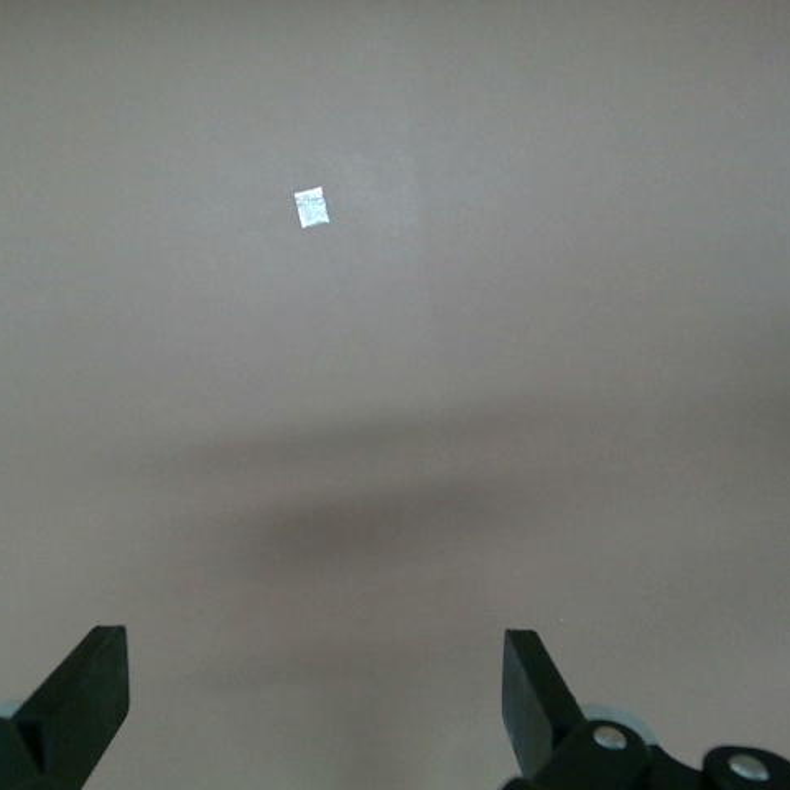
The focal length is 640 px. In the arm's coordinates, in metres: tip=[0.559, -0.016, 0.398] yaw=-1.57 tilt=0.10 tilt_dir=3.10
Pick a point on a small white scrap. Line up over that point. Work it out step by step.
Small white scrap: pixel (310, 201)
Where the gripper would land: (347, 386)
Offset right in the image: about -0.028 m
Offset up in the image: about 0.157 m
Image right, in the arm's axes = (cos(yaw), sin(yaw)) = (cos(-1.57), sin(-1.57)) = (0.001, -1.000)
Image up, in the arm's axes = (-sin(yaw), cos(yaw)) = (1.000, 0.001)
Move = offset right * image right + offset up * image up = -0.028 * (0.001, -1.000) + 0.157 * (1.000, 0.001) = (0.157, 0.028) m
New position = tip + move = (0.559, -0.016) + (0.157, 0.028) = (0.716, 0.012) m
Distance to move = sqrt(0.157^2 + 0.028^2) = 0.159 m
Lined up before the move (within 0.02 m)? 0.159 >= 0.02, so no
